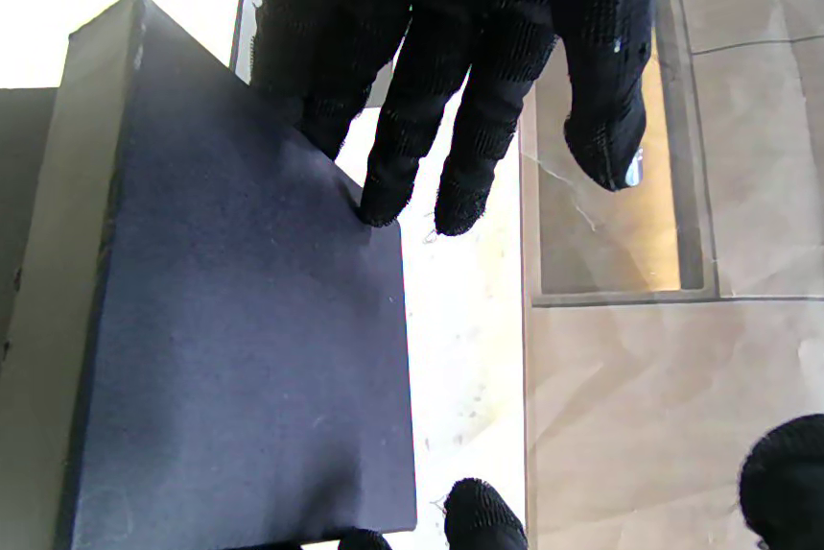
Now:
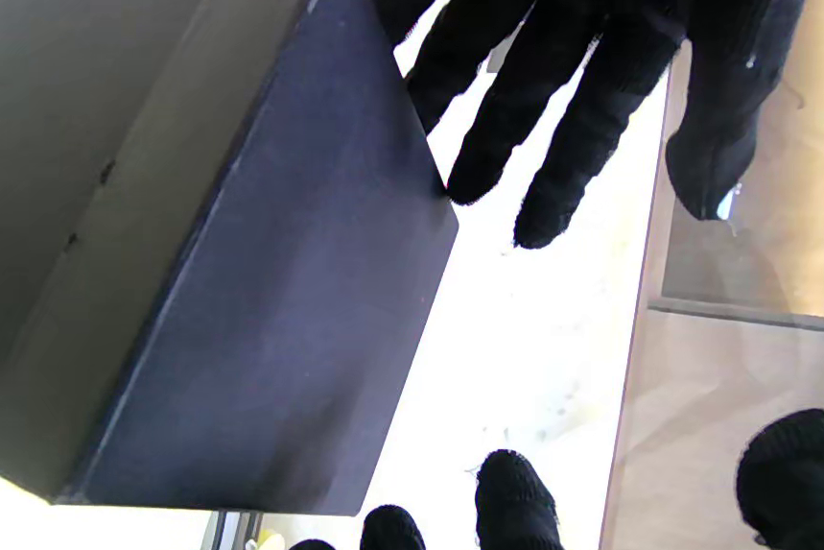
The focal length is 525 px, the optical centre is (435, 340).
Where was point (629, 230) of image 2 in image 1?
[504, 239]
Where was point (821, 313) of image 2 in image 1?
[674, 287]
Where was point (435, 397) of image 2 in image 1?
hidden
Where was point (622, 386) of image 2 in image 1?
[519, 381]
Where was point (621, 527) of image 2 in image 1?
[540, 508]
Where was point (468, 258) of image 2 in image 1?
hidden
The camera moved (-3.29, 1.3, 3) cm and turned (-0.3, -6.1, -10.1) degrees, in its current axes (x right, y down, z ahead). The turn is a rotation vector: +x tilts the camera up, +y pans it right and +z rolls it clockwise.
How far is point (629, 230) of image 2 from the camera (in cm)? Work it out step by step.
Match in image 1: (504, 239)
Lens distortion: small
Without the rotation = (504, 239) rotated by (0.3, 6.1, 10.1) degrees = (579, 253)
Disparity in x = 579 - 629 = -50 px
Pixels from centre = 579 - 435 = 144 px
Depth = (focal length * move right - pixels from centre * move ahead) / disparity = (525 * (-3.29) - 144 * 3) / (-50) = (-1727.25 - 432) / (-50) = -2159.25 / (-50) = 43.2 cm
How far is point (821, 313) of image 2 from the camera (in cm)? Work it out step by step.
Match in image 1: (674, 287)
Lens distortion: small
Without the rotation = (674, 287) rotated by (0.3, 6.1, 10.1) degrees = (751, 331)
Disparity in x = 751 - 821 = -70 px
Pixels from centre = 751 - 435 = 316 px
Depth = (focal length * move right - pixels from centre * move ahead) / disparity = (525 * (-3.29) - 316 * 3) / (-70) = (-1727.25 - 948) / (-70) = -2675.25 / (-70) = 38.2 cm
